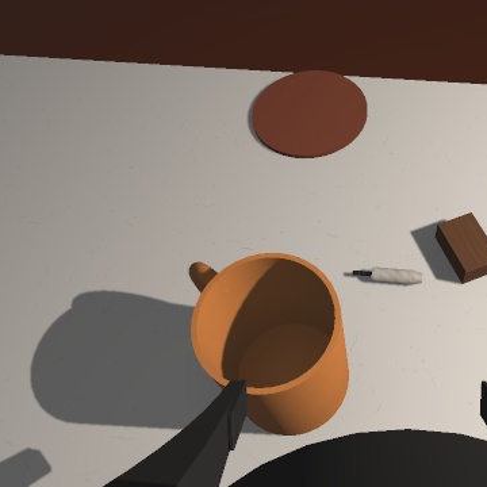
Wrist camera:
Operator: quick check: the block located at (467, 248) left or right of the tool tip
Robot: right
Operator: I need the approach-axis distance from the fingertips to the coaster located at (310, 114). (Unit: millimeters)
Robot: 318
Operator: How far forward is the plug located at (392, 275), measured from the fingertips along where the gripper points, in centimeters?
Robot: 20.6
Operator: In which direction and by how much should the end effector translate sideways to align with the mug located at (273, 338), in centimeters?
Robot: left: 5.0
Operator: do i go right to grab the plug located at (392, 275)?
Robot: Yes
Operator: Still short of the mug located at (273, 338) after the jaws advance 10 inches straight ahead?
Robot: No
